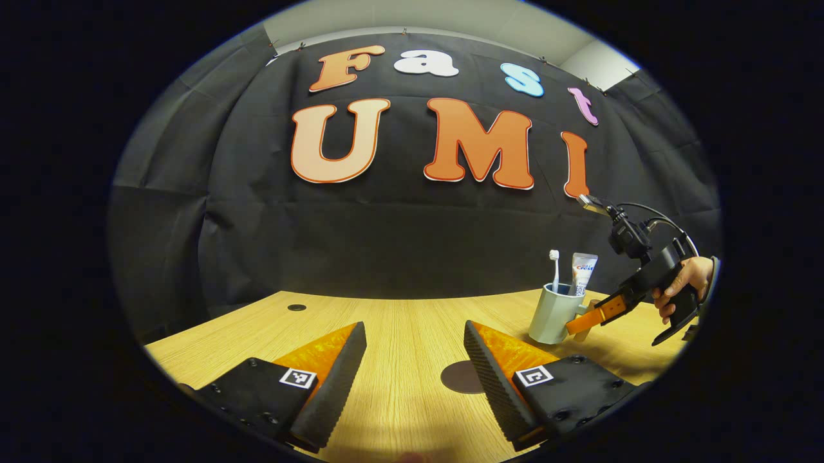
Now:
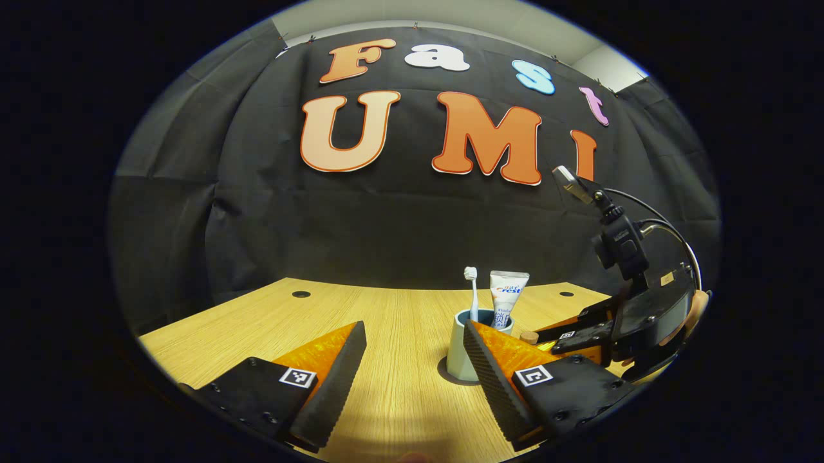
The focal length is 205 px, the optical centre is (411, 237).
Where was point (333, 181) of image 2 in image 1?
[325, 192]
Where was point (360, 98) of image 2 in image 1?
[350, 106]
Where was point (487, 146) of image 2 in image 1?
[478, 151]
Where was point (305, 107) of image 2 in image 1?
[295, 116]
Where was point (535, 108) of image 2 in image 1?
[525, 112]
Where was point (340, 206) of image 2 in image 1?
[332, 217]
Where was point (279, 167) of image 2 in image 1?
[269, 179]
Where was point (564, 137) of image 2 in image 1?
[555, 139]
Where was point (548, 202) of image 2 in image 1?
[541, 205]
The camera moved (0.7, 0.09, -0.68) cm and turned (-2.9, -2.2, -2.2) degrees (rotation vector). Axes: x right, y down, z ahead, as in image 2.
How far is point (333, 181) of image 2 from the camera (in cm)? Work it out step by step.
Match in image 1: (325, 192)
Lens distortion: too large to triangulate
Estimated depth ≈ 55.2 cm
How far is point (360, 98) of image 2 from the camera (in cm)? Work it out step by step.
Match in image 1: (350, 106)
Lens distortion: too large to triangulate
Estimated depth ≈ 49.0 cm
